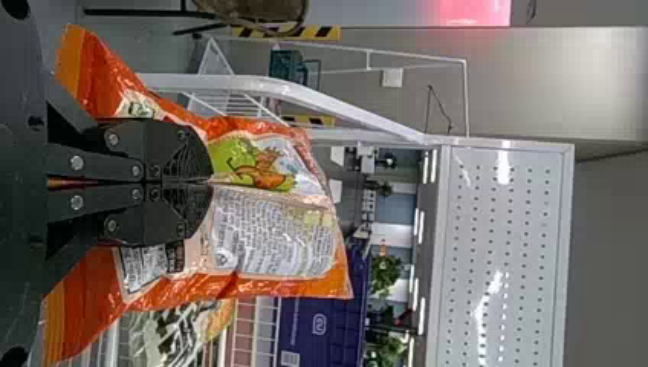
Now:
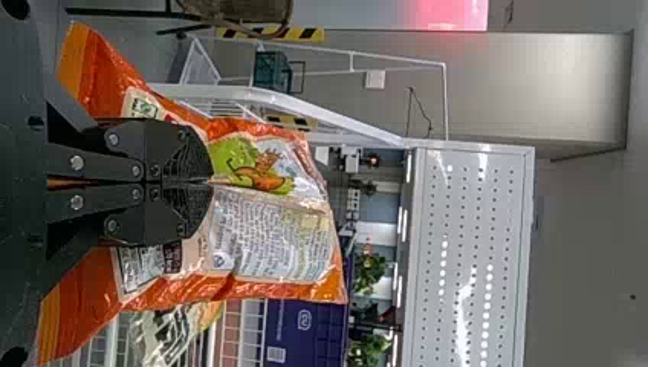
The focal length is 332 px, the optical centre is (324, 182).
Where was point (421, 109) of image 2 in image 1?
[440, 107]
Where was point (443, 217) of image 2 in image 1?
[471, 218]
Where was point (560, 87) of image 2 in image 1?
[589, 84]
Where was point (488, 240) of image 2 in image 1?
[521, 242]
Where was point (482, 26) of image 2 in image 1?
[504, 22]
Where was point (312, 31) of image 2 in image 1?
[328, 29]
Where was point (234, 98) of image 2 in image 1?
[246, 89]
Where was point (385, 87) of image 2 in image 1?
[403, 86]
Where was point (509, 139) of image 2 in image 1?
[533, 139]
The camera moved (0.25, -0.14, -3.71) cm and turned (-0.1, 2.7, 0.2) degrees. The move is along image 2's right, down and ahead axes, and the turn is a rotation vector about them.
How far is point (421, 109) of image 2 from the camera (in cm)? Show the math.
Match in image 1: (440, 107)
Lens distortion: small
Without the rotation = (440, 107) rotated by (0.1, -2.7, -0.2) degrees = (423, 107)
Disparity in x = 423 − 421 = 2 px, too small to triangulate
Depth by eye ≈ 213.3 cm
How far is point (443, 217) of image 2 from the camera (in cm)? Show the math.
Match in image 1: (471, 218)
Lens distortion: small
Without the rotation = (471, 218) rotated by (0.1, -2.7, -0.2) degrees = (453, 216)
Disparity in x = 453 − 443 = 10 px
Pixels from centre = 453 − 324 = 129 px
Depth = (focal length × move right − pixels from centre × move ahead) ÷ disparity = (332 × 0.25 − 129 × (-3.71)) ÷ 10 = (83 − (-478.59)) ÷ 10 = 561.59 ÷ 10 = 56.2 cm
